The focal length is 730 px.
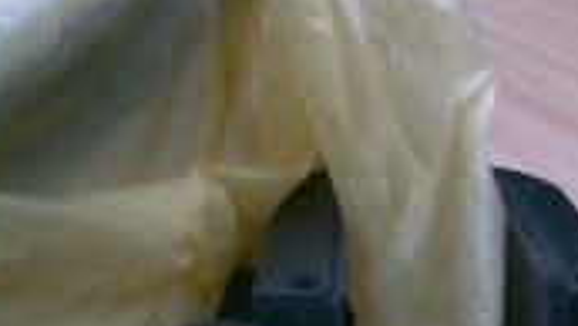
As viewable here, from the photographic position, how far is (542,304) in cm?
7.6

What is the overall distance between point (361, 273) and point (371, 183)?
0.011 meters

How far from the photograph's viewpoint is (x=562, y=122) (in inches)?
16.25

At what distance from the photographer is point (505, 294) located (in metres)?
0.088

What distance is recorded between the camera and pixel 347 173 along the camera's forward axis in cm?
9.0

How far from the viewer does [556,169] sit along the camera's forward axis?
38.7cm

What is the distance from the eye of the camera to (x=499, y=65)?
0.464 metres

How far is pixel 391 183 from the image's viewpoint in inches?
3.54

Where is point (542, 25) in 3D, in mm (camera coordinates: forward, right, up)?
(487, 173, 94)

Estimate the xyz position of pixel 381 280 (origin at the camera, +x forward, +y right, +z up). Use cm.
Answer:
(8.9, 1.2, -1.5)

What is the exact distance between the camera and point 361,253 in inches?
3.51

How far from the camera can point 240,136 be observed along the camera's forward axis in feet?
0.351

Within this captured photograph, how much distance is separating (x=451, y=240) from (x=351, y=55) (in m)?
0.026

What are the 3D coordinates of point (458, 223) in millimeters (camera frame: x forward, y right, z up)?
(89, 21, -7)
